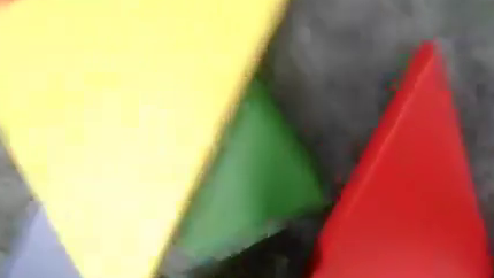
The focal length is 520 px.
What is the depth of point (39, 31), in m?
0.10
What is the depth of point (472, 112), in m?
0.11
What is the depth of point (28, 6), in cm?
9.5
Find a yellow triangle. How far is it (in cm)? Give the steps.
Location: (109, 75)
Edge pixels: (2, 6), (228, 114)
Size in the image = sqrt((228 - 2)**2 + (114 - 6)**2) = 250 px
True size ~ 4.5 cm
Depth = focal length * true size / size in the image = 520 * 4.5 / 250 = 9.4 cm
